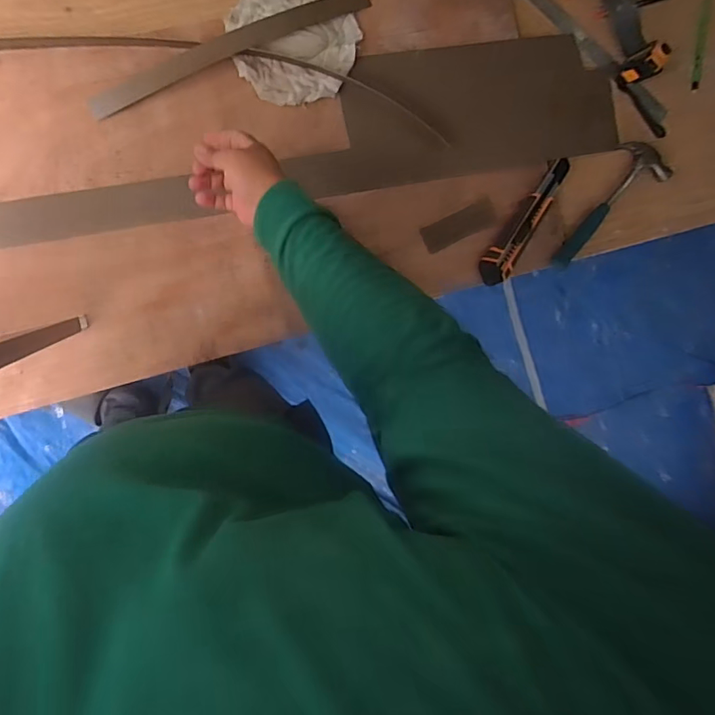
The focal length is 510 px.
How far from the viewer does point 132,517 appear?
0.28 m

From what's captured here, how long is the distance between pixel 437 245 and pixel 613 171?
30.6 centimetres

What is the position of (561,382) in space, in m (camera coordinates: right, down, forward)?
(0.545, 0.049, 1.542)

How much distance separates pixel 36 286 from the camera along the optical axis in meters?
0.61

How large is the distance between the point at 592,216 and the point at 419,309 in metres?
0.52

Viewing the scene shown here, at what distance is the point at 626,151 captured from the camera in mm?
811

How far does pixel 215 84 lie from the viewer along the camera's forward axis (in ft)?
2.03

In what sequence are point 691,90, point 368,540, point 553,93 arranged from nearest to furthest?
point 368,540, point 553,93, point 691,90

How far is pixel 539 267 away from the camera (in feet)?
2.61

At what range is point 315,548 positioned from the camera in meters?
0.23

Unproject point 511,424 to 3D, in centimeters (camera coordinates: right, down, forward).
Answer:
(8.9, 3.6, 33.4)

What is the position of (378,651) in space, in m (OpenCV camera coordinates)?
(0.004, 0.092, 0.187)

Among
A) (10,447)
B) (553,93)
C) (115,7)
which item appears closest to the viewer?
(115,7)

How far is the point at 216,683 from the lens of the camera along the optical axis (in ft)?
0.63

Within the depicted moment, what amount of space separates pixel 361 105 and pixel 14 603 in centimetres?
67.1

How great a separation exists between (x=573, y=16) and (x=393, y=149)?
0.37m

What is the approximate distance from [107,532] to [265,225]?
310 millimetres

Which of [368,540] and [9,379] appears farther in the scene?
[9,379]

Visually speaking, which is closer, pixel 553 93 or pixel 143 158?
pixel 143 158

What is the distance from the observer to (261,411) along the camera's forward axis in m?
0.55

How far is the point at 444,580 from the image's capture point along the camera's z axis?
0.20 m

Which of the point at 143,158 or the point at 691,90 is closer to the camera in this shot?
the point at 143,158

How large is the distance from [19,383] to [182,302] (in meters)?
0.23
